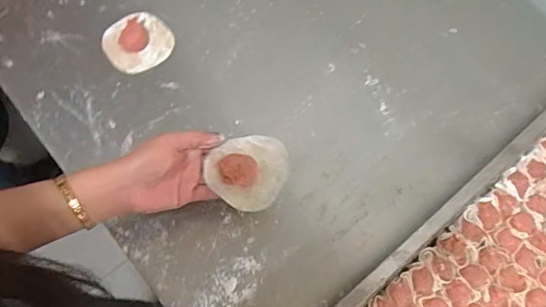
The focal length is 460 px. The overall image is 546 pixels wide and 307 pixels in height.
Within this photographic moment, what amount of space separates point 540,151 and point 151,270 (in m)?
0.450

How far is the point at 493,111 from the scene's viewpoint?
577mm

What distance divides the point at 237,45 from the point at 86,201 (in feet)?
0.952

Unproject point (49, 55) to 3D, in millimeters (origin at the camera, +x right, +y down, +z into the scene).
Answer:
(-288, -125, 580)

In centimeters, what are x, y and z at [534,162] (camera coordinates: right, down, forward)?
(28.7, 1.0, 52.5)

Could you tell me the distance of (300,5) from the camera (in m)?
0.617

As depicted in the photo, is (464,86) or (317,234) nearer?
(317,234)

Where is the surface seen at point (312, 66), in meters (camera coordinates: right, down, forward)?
(0.048, -0.109, 0.585)

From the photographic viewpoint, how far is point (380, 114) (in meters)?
0.569

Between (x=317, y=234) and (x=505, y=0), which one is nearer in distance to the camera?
(x=317, y=234)

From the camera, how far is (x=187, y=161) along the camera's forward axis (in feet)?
1.529

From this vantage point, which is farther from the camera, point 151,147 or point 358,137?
point 358,137

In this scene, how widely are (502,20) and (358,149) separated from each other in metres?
0.269

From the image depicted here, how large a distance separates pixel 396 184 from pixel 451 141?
0.088 m

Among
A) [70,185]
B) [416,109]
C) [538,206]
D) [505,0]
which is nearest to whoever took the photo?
[70,185]

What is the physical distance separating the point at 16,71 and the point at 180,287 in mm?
349

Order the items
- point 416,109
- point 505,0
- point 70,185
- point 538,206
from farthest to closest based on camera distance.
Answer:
point 505,0 → point 416,109 → point 538,206 → point 70,185

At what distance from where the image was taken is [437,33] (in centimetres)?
61.3

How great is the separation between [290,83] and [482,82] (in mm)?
239

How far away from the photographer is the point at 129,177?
1.371 ft

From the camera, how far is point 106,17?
1.972 feet

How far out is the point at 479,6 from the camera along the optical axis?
24.79 inches

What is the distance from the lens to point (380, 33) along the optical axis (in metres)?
0.601
